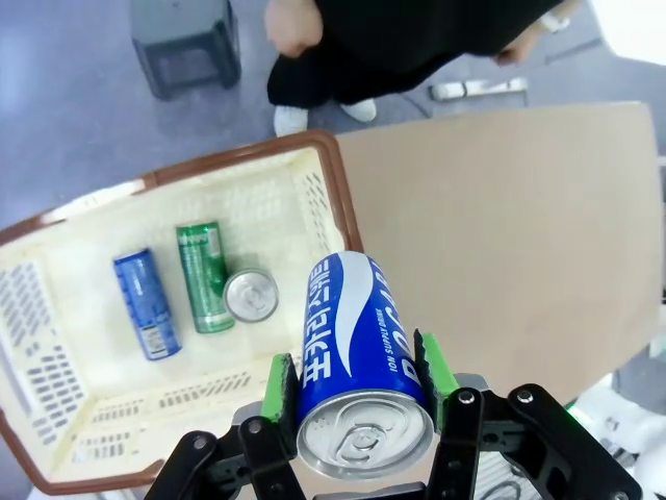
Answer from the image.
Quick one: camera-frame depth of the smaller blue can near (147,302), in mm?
395 millimeters
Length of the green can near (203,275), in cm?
12.6 centimeters
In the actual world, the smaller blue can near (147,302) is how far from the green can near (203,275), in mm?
76 millimeters
